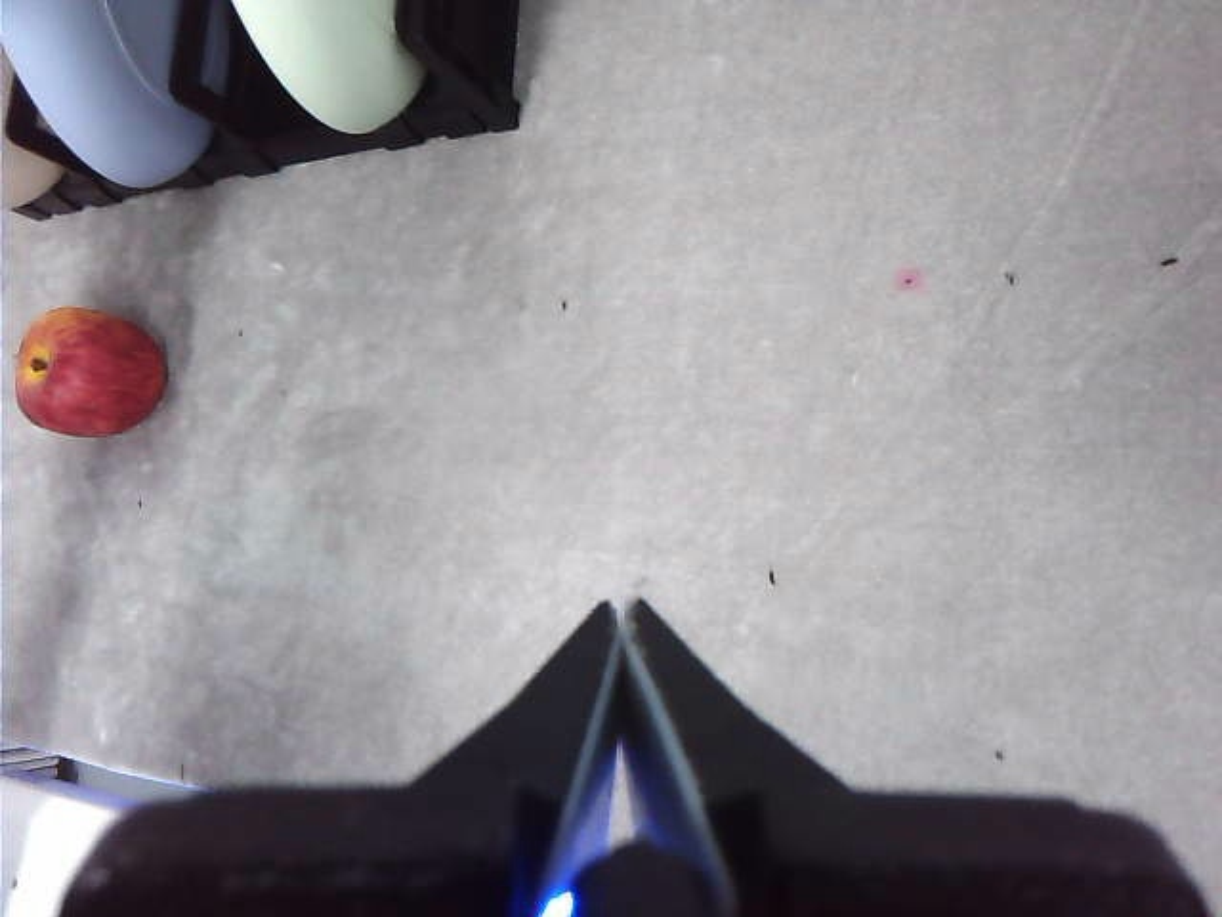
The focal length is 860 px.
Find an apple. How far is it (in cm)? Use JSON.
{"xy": [88, 373], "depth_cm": 47.6}
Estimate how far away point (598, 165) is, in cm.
42.1
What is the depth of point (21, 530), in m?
0.566
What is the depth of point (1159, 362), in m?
0.310
